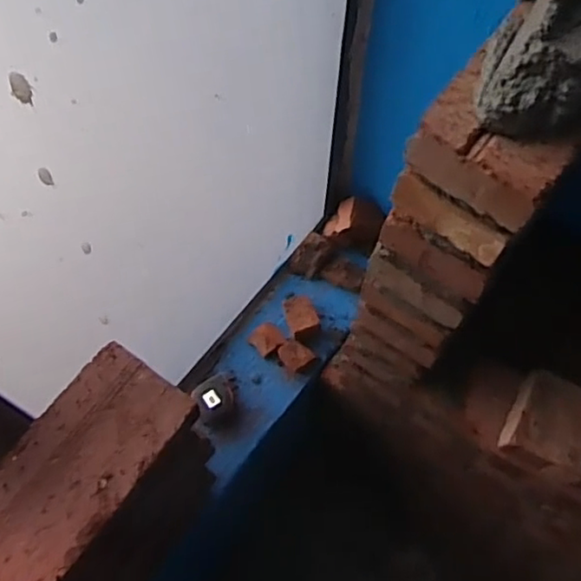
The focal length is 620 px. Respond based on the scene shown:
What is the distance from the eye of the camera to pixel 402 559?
1.406 m

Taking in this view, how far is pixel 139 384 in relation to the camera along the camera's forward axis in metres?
0.564

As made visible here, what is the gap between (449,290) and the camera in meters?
0.567

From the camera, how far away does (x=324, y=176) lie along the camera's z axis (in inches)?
39.12

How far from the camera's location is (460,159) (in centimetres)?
43.3

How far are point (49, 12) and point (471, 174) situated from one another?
29.3cm

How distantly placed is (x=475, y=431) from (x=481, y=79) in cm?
45.1

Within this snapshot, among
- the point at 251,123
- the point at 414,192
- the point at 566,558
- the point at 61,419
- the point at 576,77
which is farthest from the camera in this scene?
the point at 566,558

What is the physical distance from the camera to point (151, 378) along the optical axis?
1.869 ft

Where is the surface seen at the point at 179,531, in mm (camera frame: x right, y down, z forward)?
(-147, 320, 826)

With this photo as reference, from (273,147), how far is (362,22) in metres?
0.186

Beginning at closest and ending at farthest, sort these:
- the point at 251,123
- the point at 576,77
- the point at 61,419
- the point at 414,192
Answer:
the point at 576,77
the point at 414,192
the point at 61,419
the point at 251,123

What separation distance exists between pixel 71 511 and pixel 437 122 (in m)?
0.422

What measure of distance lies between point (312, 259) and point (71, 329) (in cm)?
53.2

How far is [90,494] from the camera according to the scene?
52.2 centimetres

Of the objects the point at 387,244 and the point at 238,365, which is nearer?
the point at 387,244

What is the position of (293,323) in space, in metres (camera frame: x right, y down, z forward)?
(0.005, 0.055, 1.016)

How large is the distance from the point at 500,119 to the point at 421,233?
13.0cm

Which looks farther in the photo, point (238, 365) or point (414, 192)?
point (238, 365)

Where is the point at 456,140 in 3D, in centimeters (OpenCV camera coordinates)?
(11.6, -10.4, 43.3)

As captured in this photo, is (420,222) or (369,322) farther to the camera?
(369,322)

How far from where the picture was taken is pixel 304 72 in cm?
71.7

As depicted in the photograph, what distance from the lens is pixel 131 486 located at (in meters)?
0.529
